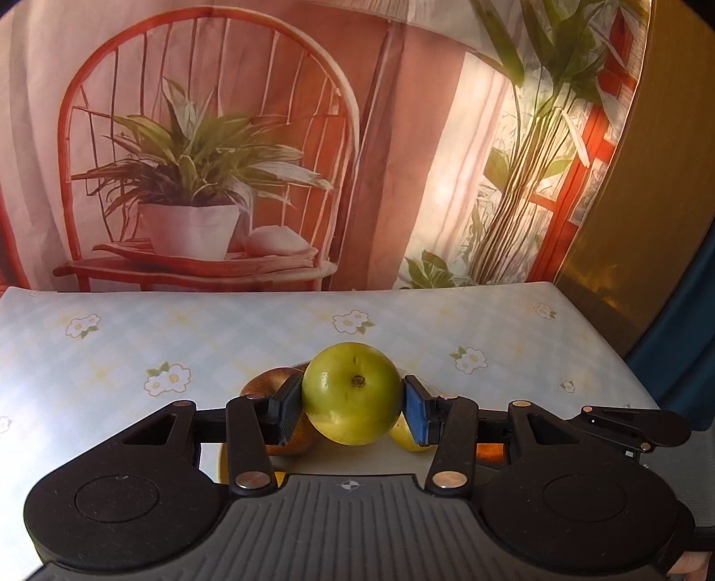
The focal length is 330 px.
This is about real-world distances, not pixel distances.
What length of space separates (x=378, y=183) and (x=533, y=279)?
40.9 centimetres

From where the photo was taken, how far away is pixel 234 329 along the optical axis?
32.5 centimetres

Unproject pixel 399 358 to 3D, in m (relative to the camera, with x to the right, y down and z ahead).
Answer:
(0.050, 0.057, 0.334)

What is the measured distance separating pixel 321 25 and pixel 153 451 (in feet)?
1.288

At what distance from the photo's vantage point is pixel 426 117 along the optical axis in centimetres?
37.7

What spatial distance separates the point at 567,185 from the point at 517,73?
0.806 ft

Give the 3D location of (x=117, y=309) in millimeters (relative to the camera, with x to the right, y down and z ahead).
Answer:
(-261, 8, 309)

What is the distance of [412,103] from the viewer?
358 millimetres

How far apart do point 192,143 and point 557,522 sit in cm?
42.7

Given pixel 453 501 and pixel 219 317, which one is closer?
pixel 453 501

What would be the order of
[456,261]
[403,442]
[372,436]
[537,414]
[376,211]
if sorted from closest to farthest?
1. [537,414]
2. [372,436]
3. [403,442]
4. [376,211]
5. [456,261]

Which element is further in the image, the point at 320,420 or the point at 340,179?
the point at 340,179

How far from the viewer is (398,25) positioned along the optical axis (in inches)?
11.12

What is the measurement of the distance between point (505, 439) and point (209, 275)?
0.441m

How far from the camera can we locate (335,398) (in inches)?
5.12

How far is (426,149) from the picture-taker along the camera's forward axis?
1.347 feet

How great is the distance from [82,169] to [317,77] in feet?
1.041

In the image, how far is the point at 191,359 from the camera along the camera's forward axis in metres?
0.284

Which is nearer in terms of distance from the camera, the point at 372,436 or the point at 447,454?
the point at 447,454

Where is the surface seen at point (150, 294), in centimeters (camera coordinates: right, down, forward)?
(-23.7, -0.9, 34.6)

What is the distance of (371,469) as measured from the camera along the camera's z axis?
0.232 meters

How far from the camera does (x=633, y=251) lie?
523 millimetres

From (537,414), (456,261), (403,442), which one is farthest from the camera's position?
(456,261)
